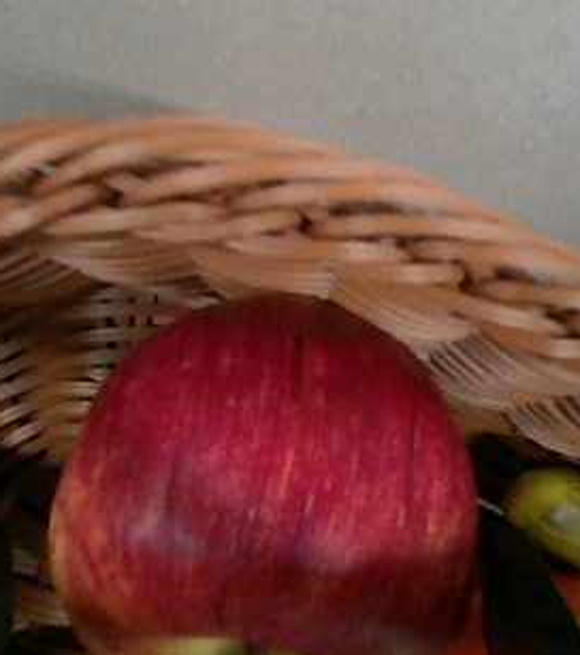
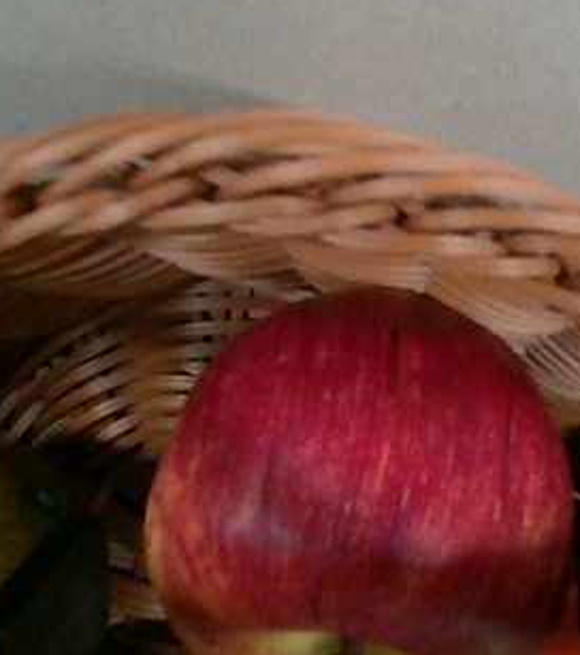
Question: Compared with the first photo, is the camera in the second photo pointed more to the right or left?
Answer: left

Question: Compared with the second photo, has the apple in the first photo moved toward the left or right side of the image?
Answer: left

